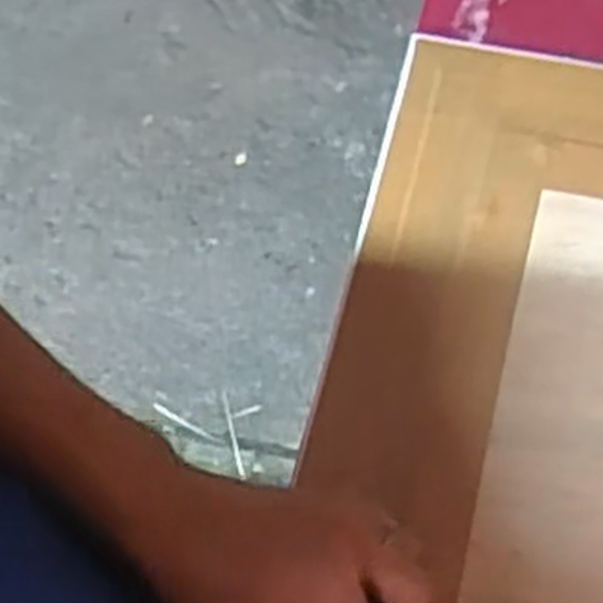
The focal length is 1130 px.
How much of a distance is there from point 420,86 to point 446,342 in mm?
152

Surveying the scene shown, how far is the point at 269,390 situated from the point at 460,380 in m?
0.930

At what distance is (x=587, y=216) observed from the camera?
1.867 feet

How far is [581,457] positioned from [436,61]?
0.773 ft

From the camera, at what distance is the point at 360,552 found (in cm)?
44.1

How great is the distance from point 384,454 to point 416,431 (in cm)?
2.0

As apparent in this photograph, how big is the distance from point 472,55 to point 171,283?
940mm

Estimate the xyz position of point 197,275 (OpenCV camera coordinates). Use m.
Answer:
(-0.138, -0.033, 1.523)

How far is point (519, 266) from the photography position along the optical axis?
558 mm

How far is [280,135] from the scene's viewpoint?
1.615 m

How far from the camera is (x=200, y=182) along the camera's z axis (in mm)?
1583

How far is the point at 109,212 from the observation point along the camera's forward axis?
5.197 ft

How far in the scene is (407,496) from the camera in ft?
1.606

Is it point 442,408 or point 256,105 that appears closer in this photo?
point 442,408

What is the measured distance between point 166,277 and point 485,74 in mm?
951

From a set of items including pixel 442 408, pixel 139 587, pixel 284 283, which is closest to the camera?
pixel 139 587

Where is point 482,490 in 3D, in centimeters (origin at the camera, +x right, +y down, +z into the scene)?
(8.3, 8.6, 50.7)

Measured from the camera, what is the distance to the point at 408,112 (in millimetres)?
605

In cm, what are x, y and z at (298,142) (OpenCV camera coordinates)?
(-0.3, -22.2, 161.3)

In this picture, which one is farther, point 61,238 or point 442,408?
point 61,238

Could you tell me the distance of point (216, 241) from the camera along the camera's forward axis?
1535 millimetres

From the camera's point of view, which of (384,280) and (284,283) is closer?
(384,280)

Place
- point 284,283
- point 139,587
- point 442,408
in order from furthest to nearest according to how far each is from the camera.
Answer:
1. point 284,283
2. point 442,408
3. point 139,587
